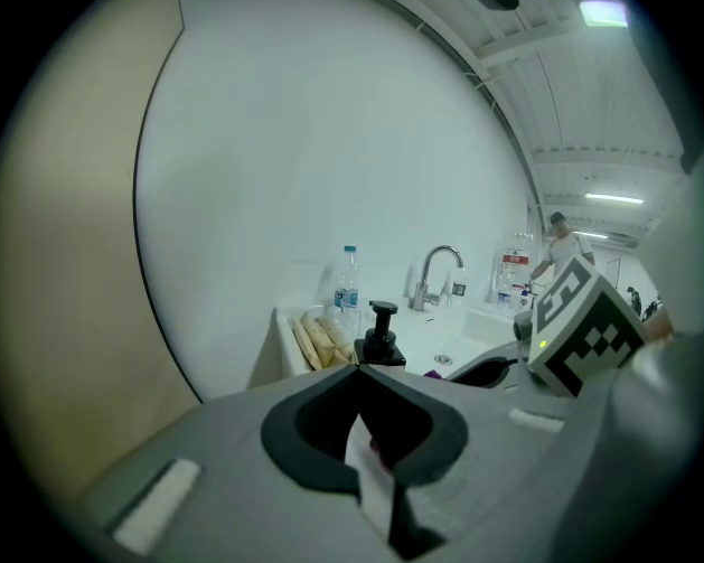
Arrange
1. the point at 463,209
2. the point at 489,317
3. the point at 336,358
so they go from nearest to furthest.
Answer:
the point at 336,358 → the point at 489,317 → the point at 463,209

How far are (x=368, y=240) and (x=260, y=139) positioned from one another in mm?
434

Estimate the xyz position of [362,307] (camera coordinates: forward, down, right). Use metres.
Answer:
(0.558, 0.086, 0.033)

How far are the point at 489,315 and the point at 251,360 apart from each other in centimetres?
96.4

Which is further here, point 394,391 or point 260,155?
point 260,155

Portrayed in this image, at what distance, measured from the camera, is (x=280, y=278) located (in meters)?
0.432

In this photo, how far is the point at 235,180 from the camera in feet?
1.090

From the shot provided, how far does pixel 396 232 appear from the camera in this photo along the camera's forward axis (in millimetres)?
591

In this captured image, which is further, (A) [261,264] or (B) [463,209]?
(B) [463,209]

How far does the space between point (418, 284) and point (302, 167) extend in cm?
55.4

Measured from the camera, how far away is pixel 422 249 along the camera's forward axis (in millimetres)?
674

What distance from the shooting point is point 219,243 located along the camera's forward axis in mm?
345

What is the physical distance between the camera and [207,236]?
328mm

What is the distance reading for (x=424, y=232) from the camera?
26.10 inches

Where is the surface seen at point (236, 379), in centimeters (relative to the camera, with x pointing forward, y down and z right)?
(40.8, 29.6, -34.5)

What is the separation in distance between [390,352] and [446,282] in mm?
715

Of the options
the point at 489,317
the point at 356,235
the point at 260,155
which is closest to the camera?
the point at 260,155

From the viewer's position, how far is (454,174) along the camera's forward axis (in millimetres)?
717

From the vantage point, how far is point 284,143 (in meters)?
0.364

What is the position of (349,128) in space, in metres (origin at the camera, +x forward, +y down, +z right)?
(0.432, -0.496, -0.009)

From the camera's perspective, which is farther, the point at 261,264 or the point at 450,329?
the point at 450,329

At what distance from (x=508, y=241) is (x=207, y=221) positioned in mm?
1742

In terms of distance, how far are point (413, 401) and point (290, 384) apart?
0.061 meters
